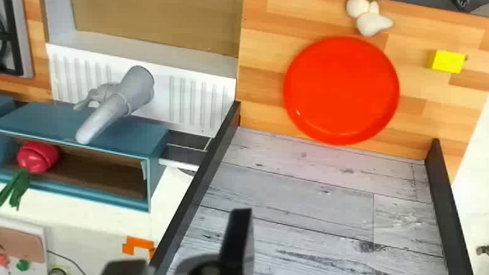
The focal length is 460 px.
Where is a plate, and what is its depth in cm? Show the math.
Location: (341, 90)
Edge pixels: (282, 91), (399, 91)
Span in pixels = 399 − 282 = 117 px
Actual span ≈ 18.6 cm
Depth = focal length × actual span / span in pixels = 460 × 18.6 / 117 = 73.1 cm
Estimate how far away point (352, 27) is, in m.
0.682
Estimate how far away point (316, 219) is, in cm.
62.3
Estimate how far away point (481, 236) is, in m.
1.456
